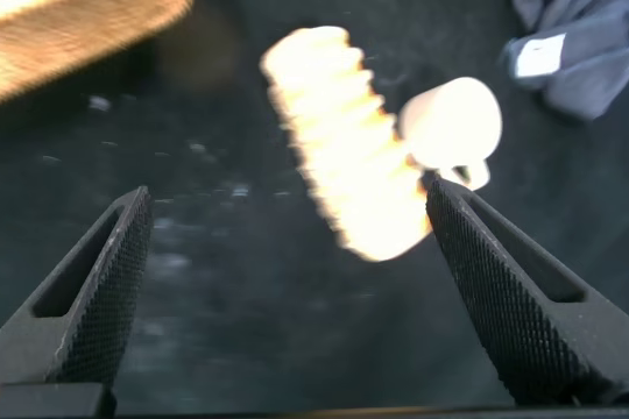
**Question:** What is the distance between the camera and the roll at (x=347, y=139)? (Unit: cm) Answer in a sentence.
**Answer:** The camera sees the roll at (x=347, y=139) at a depth of 22 centimeters.

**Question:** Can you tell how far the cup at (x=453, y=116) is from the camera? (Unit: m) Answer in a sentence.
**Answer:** The z-distance from the camera to the cup at (x=453, y=116) is 0.24 meters.

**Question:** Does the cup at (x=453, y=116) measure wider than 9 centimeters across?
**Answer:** No

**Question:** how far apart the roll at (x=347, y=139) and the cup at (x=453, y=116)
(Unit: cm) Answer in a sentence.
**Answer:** A string stretched from the roll at (x=347, y=139) to the cup at (x=453, y=116) would measure 8 centimeters.

